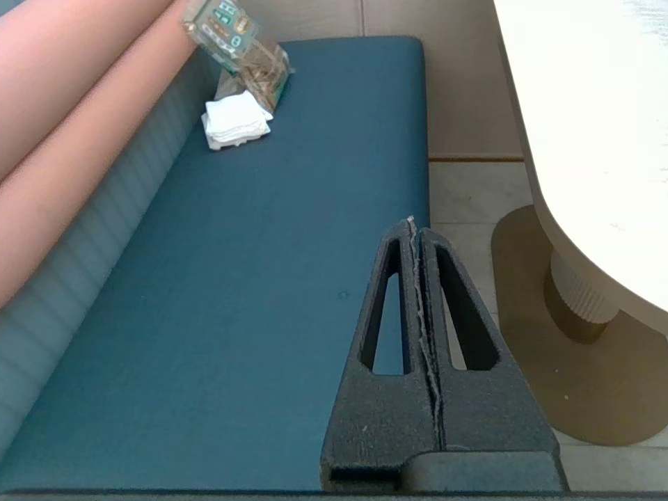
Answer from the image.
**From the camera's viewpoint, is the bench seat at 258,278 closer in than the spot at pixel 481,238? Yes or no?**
yes

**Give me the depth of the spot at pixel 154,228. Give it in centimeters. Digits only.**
82.0

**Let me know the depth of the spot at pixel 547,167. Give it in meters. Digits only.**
0.367

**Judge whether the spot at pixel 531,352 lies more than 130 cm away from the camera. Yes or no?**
no

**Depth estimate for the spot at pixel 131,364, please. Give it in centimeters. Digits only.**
63.5

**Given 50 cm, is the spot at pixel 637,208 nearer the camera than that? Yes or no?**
yes

